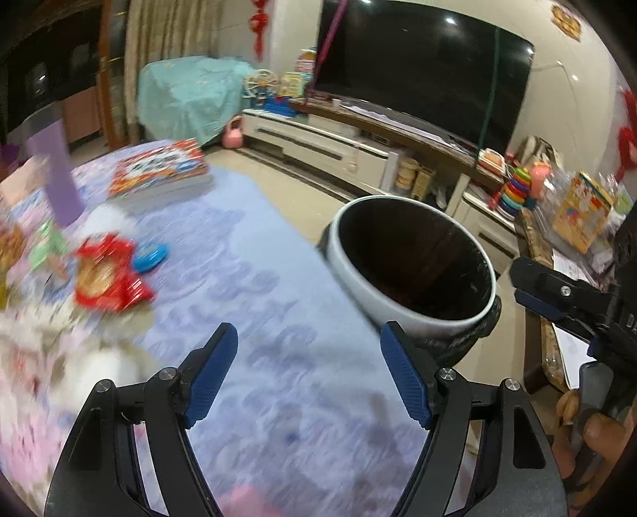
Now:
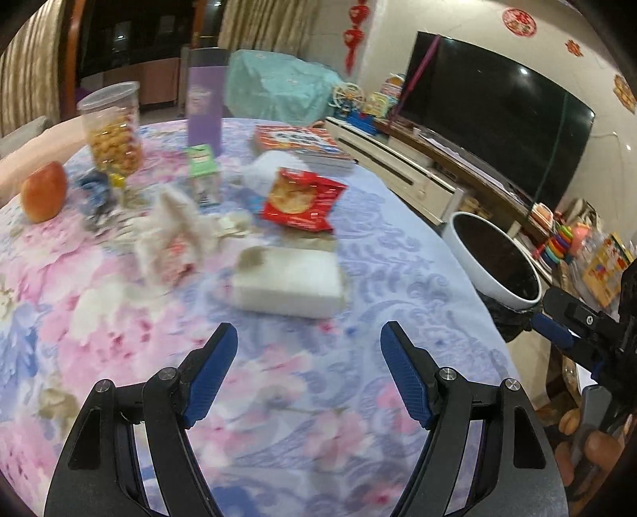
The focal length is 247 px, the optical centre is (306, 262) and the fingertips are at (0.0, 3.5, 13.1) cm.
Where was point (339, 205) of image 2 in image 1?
[178, 246]
